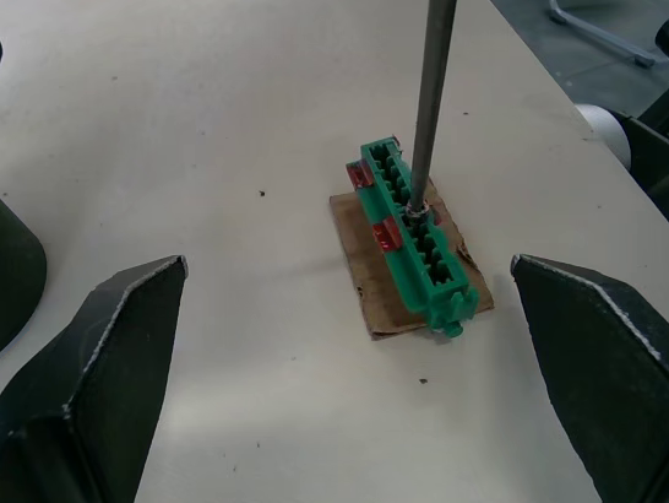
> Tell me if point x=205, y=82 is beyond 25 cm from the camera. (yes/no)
No.
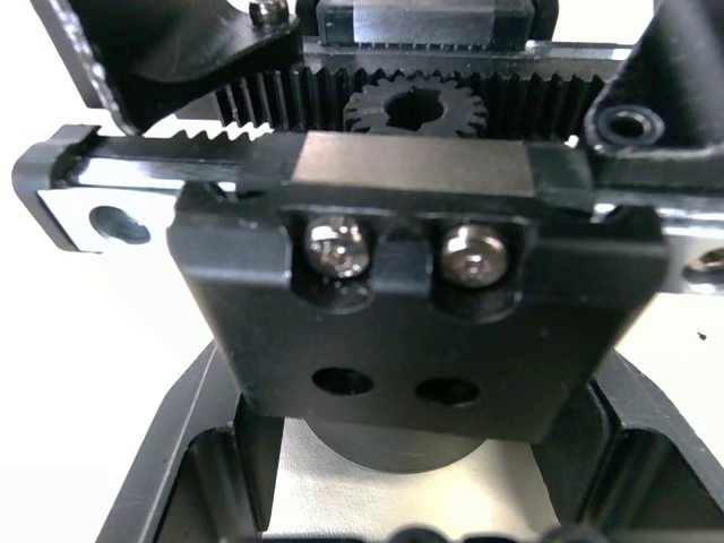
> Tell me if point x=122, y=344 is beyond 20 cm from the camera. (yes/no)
No.
